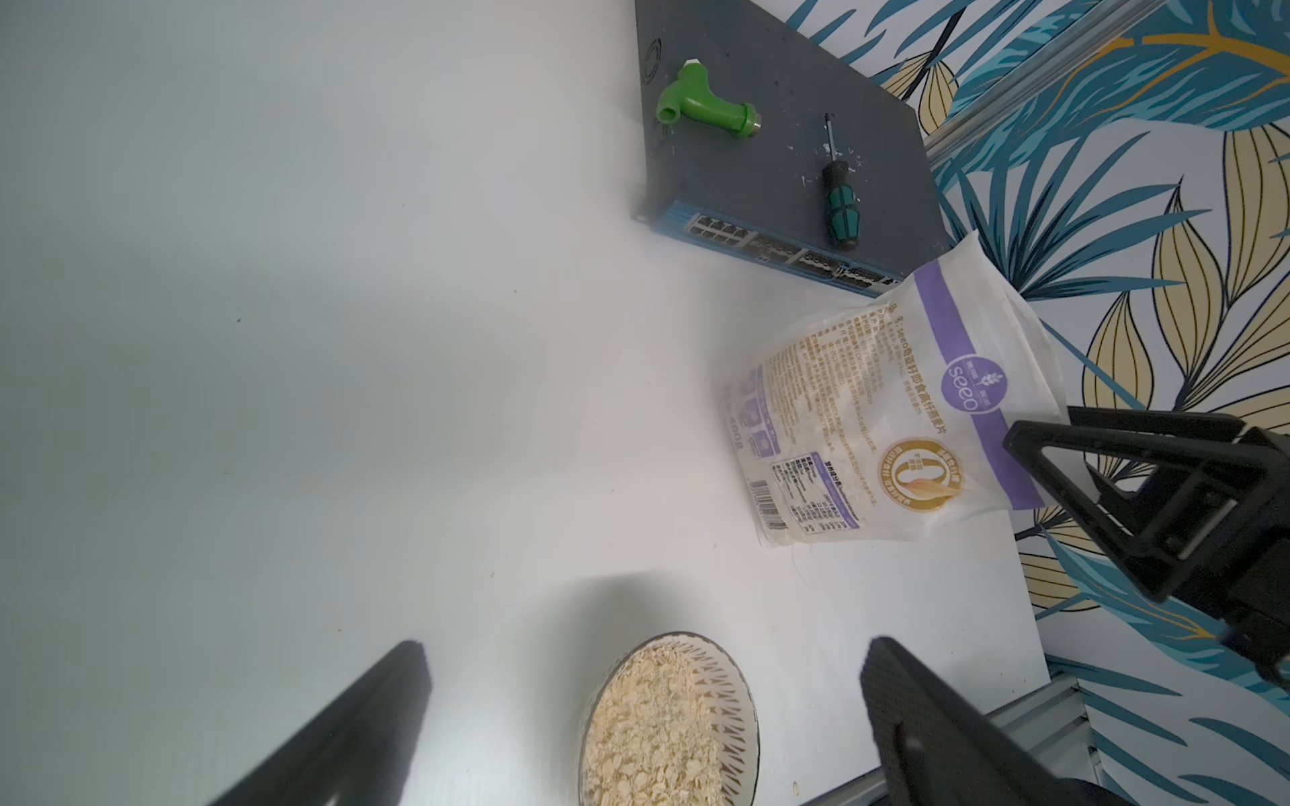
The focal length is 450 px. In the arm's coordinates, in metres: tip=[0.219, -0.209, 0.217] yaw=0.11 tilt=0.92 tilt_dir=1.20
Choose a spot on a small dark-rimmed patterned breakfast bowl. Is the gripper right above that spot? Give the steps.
Small dark-rimmed patterned breakfast bowl: at (729, 704)
Going straight down, the gripper lands at: (458, 594)
Offset right in the picture ≈ 0.155 m
Offset up in the picture ≈ -0.061 m
Picture right, in the arm's axes = (cos(yaw), sin(yaw)) = (cos(0.11), sin(0.11)) = (0.994, 0.110)
Picture up, in the arm's axes = (-sin(yaw), cos(yaw)) = (-0.110, 0.994)
Move = offset right · picture right + offset up · picture up = 0.155 · (0.994, 0.110) + (-0.061) · (-0.110, 0.994) = (0.161, -0.044) m
Goal = tip + move = (0.219, -0.209) + (0.161, -0.044) = (0.380, -0.253) m
Distance to move = √(0.161² + (-0.044)²) = 0.167 m
Lined up (within 0.02 m)? 0.167 ≥ 0.02, so no
